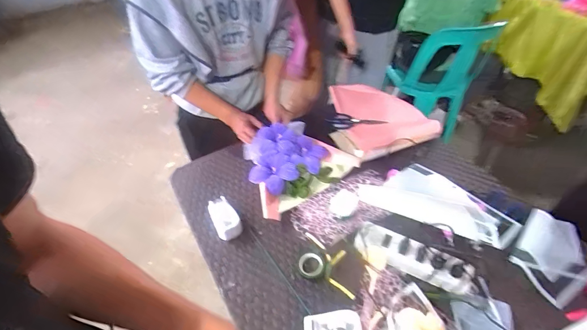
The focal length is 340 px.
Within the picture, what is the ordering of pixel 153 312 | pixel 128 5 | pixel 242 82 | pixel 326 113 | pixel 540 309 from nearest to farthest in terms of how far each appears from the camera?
pixel 153 312 < pixel 540 309 < pixel 128 5 < pixel 242 82 < pixel 326 113

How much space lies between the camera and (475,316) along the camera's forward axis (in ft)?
2.286

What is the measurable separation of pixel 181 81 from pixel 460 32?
1.988 metres

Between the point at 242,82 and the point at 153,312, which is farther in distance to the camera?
the point at 242,82

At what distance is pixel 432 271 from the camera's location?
2.375ft

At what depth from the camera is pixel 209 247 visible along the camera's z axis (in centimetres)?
77.9

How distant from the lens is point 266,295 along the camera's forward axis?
2.291 ft

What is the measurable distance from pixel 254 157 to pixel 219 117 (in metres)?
0.206

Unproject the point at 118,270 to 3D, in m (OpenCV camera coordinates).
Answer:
(-0.205, 0.123, 0.392)

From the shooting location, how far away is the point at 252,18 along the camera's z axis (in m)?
0.979

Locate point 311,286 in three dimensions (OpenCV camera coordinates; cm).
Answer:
(3.9, 25.6, 71.1)

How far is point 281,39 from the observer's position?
105.5cm

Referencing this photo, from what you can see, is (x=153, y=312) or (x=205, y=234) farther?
(x=205, y=234)

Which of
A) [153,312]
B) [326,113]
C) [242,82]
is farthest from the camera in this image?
[326,113]

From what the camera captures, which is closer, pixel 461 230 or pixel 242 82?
pixel 461 230

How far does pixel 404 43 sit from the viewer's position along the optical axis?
225.7 centimetres

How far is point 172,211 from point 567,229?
1720 millimetres

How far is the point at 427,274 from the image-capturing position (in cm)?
72.8

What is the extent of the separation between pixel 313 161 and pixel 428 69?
184.3cm

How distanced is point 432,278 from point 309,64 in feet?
3.935

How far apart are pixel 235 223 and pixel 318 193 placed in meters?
0.230

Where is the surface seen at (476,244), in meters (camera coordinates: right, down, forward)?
(0.432, 0.188, 0.792)

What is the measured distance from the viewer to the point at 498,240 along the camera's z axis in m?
0.782
